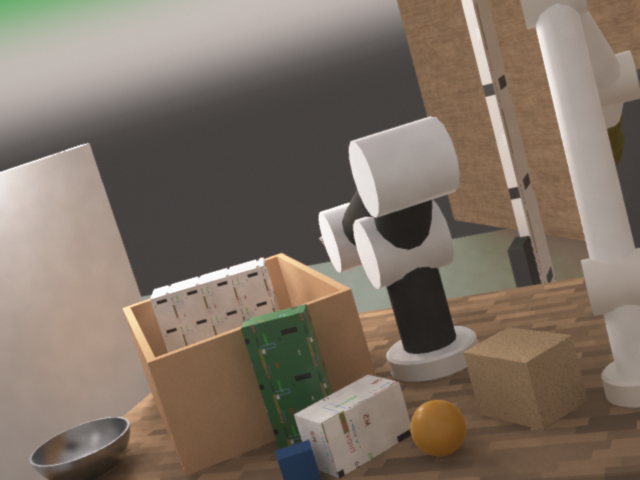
The width across the box seen at x=355, y=424 works out to 9.4 cm.
End to end, the box seen at x=355, y=424 spans about 13.3 cm.
Side to side, the width of the ball is about 6.5 cm.
Of the ball and the bowl, the lower depth value goes to the ball.
